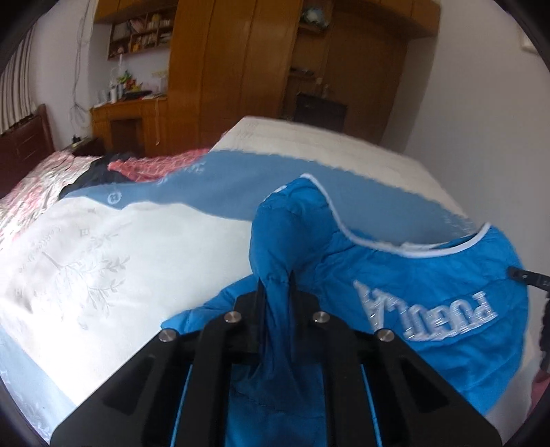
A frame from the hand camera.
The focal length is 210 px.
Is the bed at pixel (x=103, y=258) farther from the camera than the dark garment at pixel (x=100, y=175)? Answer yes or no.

no

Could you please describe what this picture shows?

Black gripper fingers hold a blue garment with white lettering above a bed with a white and blue cover, with wooden furniture in the background.

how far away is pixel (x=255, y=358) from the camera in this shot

roughly 6.2 cm

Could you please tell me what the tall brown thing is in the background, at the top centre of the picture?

Wooden cabinet with shelves

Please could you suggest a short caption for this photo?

Gripper lifting blue garment over bed

